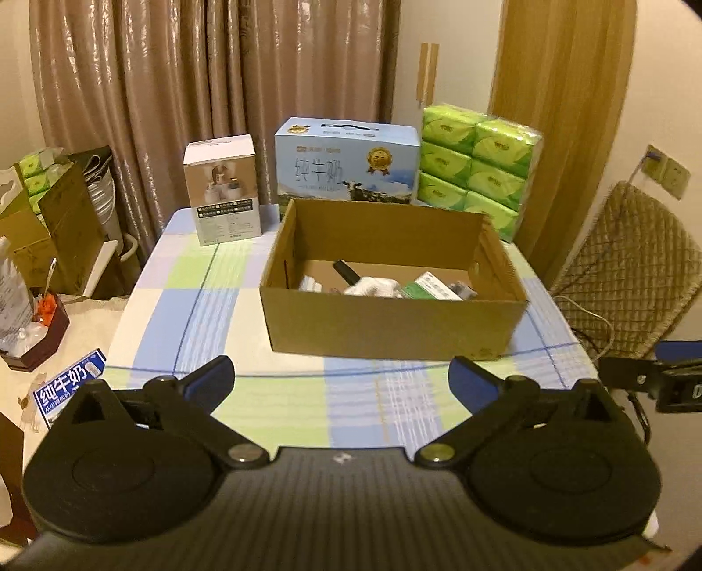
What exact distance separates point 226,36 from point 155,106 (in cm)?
46.1

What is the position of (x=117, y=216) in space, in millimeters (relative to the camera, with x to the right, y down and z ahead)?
(-1171, -323, 1393)

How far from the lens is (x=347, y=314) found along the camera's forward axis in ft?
1.271

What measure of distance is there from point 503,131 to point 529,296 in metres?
0.330

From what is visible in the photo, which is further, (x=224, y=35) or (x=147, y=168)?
(x=147, y=168)

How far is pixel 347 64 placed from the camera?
1.240 metres

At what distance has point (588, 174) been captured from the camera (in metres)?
0.775

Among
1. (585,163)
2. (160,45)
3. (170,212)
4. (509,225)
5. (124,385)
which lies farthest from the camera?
(170,212)

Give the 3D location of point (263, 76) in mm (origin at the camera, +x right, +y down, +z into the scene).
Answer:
(-342, -874, 1194)

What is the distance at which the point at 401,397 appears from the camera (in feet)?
1.353

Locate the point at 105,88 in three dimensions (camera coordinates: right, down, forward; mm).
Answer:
(-1089, -870, 1008)

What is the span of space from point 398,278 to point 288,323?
250mm

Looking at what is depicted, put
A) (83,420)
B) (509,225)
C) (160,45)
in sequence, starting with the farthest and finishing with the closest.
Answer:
(160,45)
(509,225)
(83,420)

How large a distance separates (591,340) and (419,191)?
72.3 centimetres

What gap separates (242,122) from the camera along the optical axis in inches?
51.75

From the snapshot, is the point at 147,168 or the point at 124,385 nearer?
the point at 124,385

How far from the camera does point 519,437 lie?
2.31 inches

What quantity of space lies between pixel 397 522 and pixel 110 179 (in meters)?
1.659

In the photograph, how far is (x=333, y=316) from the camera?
1.288 ft

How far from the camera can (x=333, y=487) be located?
0.165 feet

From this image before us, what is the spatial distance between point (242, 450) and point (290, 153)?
60.6 centimetres

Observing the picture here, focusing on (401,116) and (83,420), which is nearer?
(83,420)

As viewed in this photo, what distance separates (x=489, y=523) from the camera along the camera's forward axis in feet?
0.127
